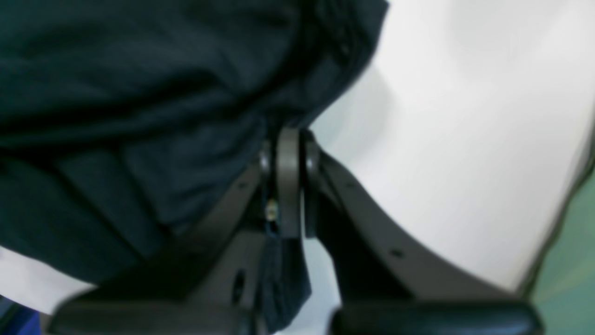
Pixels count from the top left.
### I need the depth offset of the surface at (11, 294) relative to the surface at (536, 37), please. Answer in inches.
Roughly -0.8 inches.

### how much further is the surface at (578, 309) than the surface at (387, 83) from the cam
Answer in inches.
The surface at (578, 309) is 3.6 inches farther back.

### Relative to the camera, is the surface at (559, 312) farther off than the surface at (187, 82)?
yes

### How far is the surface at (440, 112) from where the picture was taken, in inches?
Approximately 6.4 inches.

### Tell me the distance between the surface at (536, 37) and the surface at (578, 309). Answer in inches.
Somewhere around 10.5 inches.

